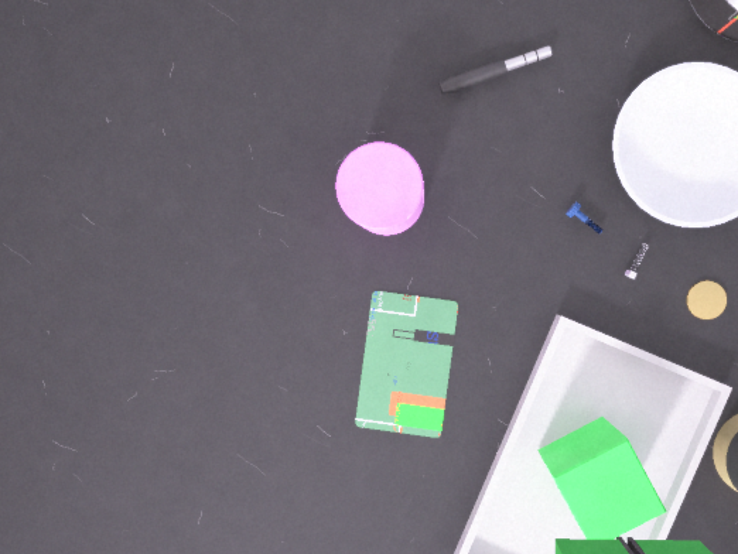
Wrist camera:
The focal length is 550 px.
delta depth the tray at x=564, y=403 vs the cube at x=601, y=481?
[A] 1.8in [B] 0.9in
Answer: A
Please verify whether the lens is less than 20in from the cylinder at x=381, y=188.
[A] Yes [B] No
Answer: A
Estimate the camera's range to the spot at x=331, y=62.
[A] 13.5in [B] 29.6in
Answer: A
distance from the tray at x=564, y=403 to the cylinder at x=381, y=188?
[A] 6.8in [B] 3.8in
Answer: A
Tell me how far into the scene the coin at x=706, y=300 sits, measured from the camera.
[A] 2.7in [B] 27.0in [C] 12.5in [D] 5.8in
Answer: C
